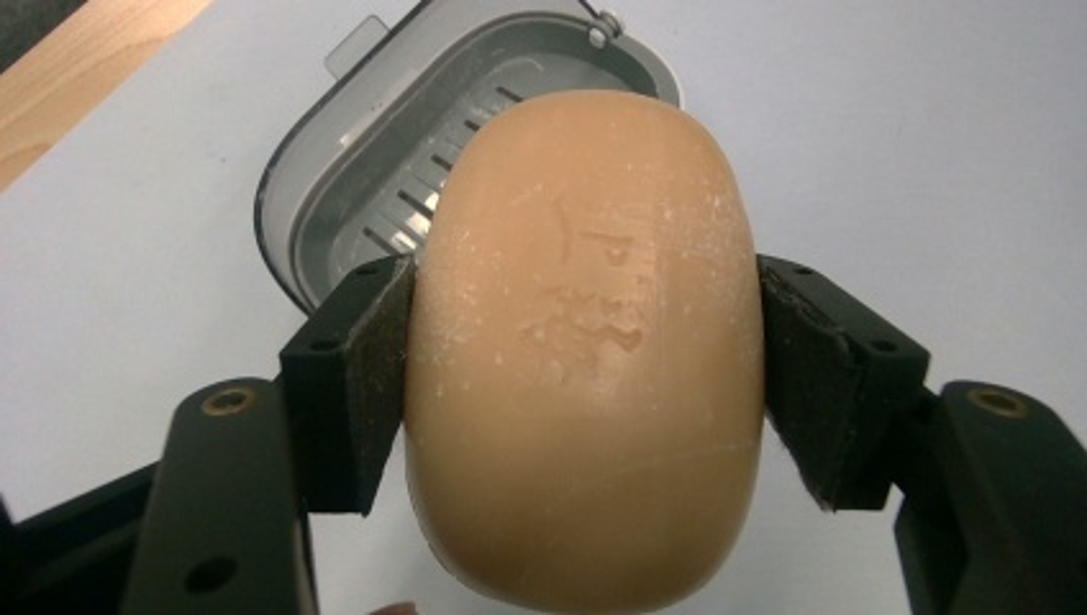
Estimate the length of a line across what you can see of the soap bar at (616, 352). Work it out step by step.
Physical size ≈ 5.5 cm
Edge pixels: (408, 352), (760, 352)
Apparent size = 760 − 408 = 352 px
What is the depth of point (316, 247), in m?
0.17
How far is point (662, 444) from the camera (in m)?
0.07
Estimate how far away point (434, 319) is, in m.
0.08
